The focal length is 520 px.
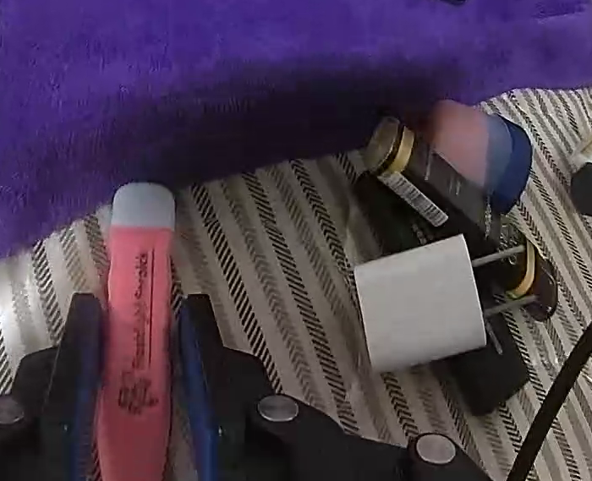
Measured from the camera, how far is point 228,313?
0.133 meters

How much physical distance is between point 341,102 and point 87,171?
2.71 inches

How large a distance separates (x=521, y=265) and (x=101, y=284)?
119mm

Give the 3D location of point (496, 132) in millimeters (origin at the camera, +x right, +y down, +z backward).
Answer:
(69, -33, -162)

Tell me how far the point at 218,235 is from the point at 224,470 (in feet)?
0.255

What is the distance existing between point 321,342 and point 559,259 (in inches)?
3.93

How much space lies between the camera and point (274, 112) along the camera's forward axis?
12.5cm

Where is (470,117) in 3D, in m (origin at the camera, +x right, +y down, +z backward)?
(0.060, -0.038, -0.164)

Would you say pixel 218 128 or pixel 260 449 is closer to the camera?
pixel 260 449

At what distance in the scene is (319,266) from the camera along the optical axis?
0.477ft

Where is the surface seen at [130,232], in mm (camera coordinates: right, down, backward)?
(-39, -2, -120)

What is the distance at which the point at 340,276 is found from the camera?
0.480 feet

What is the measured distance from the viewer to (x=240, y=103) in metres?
0.117

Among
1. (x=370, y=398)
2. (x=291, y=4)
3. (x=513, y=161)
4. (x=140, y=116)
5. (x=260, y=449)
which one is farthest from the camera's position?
(x=291, y=4)

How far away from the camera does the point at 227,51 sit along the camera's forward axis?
0.163 meters

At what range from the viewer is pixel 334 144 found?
0.154m

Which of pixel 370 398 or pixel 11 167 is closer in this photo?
pixel 11 167

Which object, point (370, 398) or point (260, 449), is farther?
point (370, 398)

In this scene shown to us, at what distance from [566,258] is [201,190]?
13.5 centimetres

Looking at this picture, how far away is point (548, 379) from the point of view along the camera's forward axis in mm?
152

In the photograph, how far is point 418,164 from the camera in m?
0.138

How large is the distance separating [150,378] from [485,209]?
0.104 m

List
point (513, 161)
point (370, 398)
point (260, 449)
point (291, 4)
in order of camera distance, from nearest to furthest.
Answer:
point (260, 449), point (370, 398), point (513, 161), point (291, 4)
